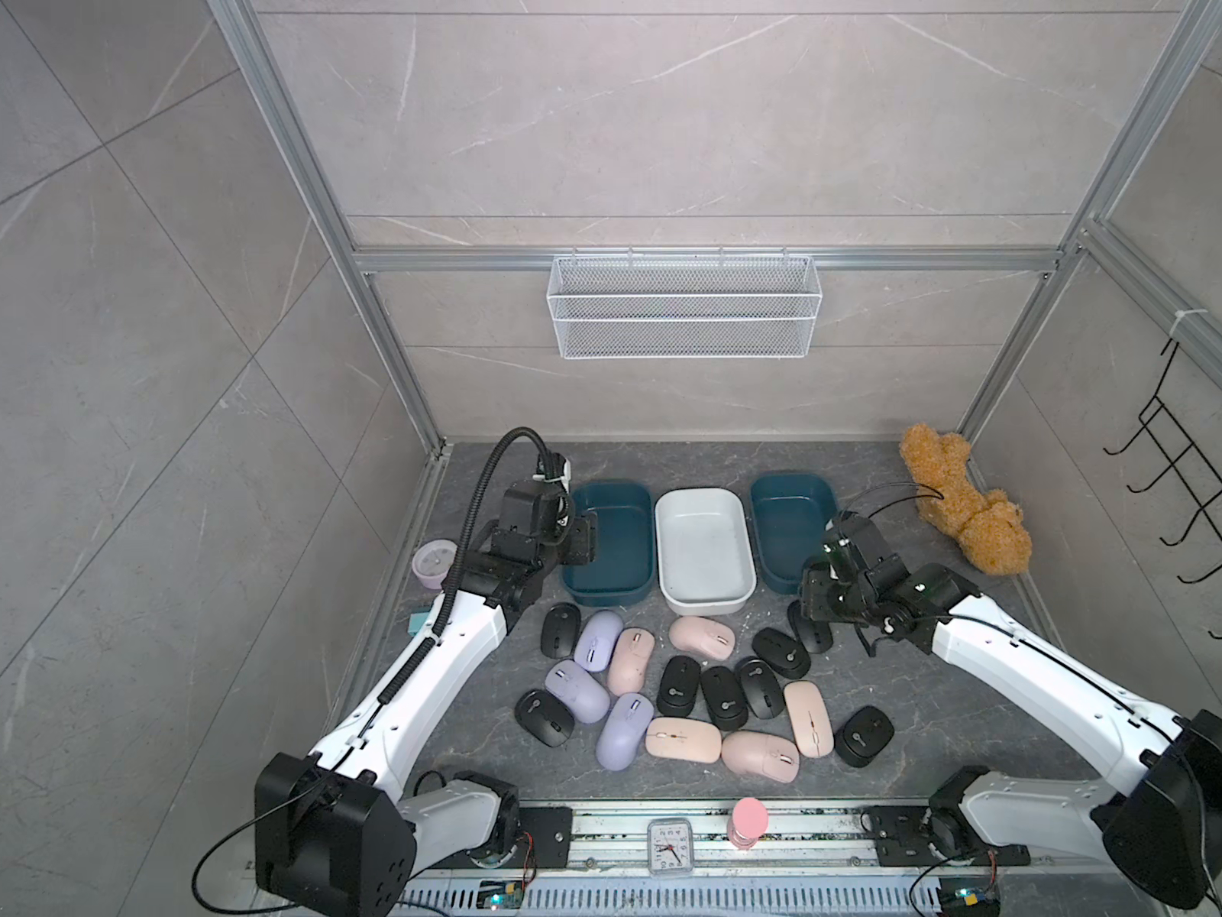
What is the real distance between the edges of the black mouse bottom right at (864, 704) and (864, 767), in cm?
8.9
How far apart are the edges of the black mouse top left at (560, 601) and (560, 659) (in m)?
0.093
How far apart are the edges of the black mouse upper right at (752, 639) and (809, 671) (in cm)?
10.0
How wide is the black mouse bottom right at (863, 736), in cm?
9.1
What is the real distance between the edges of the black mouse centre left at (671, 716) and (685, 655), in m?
0.095
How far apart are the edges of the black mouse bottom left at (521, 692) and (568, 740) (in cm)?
10.1
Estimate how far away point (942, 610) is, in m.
0.541
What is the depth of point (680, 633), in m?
0.933
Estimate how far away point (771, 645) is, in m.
0.911
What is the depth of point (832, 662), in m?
0.913
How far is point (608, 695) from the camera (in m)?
0.869
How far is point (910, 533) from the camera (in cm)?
108.0
